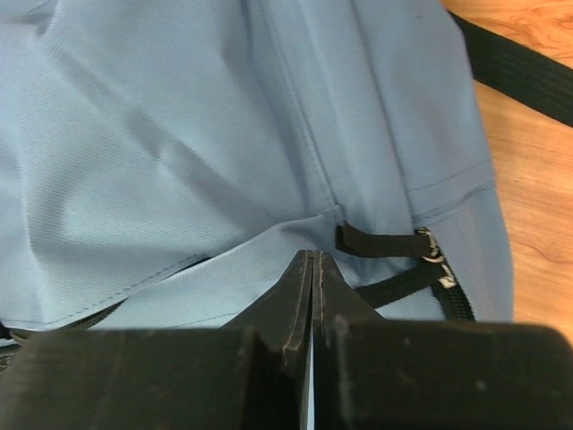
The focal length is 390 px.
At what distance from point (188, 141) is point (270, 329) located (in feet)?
0.307

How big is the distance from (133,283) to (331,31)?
0.122 meters

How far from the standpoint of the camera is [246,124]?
0.148 m

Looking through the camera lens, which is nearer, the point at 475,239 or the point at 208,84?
the point at 208,84

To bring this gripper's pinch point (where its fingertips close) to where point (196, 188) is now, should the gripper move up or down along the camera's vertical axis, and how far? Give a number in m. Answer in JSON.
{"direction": "up", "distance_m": 0.027}

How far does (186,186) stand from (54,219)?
0.050 meters

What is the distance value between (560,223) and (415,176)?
4.71 inches

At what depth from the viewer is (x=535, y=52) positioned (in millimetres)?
196

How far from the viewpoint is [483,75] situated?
0.208 metres

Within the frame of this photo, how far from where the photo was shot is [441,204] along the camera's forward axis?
160mm

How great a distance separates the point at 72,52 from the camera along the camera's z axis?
5.58 inches

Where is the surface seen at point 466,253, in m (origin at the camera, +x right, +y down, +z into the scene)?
(0.078, 0.017, 0.162)

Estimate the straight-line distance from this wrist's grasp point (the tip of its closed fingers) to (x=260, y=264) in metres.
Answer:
0.014

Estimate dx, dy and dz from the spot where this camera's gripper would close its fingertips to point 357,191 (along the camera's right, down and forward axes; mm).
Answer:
(24, -27, 4)

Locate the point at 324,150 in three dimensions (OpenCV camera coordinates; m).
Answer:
(0.015, -0.026, 0.153)

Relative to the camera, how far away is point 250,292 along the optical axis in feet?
0.503

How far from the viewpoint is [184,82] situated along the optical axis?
5.71 inches

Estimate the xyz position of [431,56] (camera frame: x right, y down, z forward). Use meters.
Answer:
(0.063, -0.068, 0.161)

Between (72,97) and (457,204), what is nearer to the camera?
(72,97)

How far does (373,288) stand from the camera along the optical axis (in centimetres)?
15.3

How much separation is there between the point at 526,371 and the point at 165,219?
0.133 m

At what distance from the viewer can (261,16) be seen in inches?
5.87

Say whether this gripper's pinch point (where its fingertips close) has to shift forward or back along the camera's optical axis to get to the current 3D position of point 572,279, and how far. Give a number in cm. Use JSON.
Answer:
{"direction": "forward", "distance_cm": 6.6}

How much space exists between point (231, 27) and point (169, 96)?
3.5 centimetres
